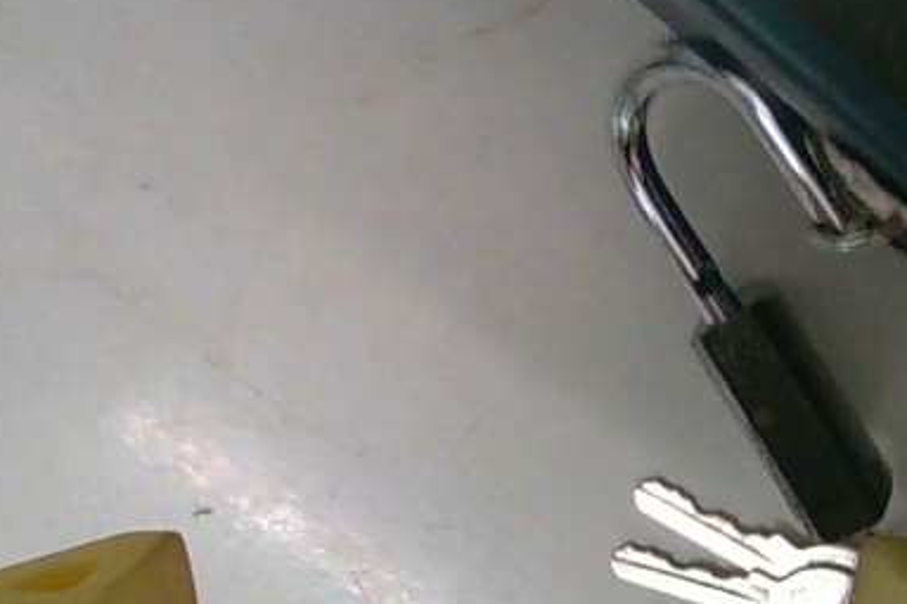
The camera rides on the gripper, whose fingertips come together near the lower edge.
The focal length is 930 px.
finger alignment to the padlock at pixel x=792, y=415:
34 mm to the right / 1 mm up
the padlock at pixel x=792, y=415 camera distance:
116 mm
